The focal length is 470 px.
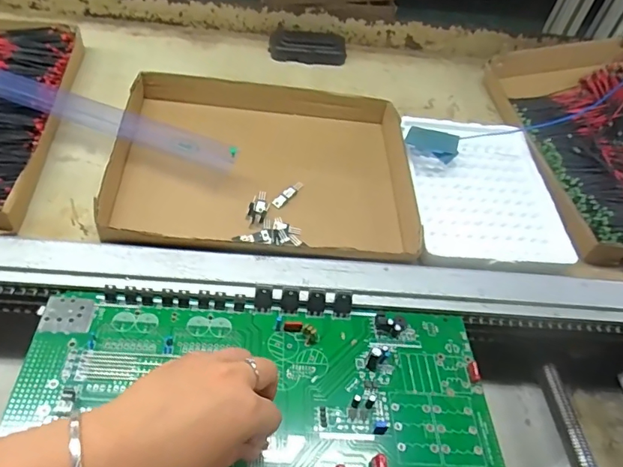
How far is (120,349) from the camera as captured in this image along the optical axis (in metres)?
0.368

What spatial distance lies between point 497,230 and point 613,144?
206 mm

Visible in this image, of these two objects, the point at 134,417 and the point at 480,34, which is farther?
the point at 480,34

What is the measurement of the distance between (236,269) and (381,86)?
0.365 metres

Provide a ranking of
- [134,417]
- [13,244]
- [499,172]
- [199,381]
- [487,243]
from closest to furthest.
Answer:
[134,417] → [199,381] → [13,244] → [487,243] → [499,172]

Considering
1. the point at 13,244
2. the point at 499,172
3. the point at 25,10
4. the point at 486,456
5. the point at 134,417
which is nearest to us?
the point at 134,417

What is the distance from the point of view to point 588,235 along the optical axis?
51.8cm

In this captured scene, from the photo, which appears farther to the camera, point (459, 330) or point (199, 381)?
point (459, 330)

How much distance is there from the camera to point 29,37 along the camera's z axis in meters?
0.566

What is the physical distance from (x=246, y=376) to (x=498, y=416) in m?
0.330

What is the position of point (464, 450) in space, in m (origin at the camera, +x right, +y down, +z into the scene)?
(0.113, 0.161, 0.362)

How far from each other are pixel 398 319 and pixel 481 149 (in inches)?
10.89

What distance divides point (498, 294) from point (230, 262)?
0.248m

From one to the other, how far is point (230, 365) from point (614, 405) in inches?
17.94

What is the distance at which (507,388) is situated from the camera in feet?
1.711

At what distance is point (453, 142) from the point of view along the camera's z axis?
1.769 ft

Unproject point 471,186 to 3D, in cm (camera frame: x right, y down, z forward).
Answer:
(18.0, -5.3, 55.4)

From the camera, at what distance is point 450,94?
66.8 cm

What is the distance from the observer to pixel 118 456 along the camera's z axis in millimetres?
223

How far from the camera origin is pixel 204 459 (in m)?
0.249

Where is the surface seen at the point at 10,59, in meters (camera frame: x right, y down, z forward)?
(-0.358, -0.207, 0.540)

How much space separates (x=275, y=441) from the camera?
34.4cm
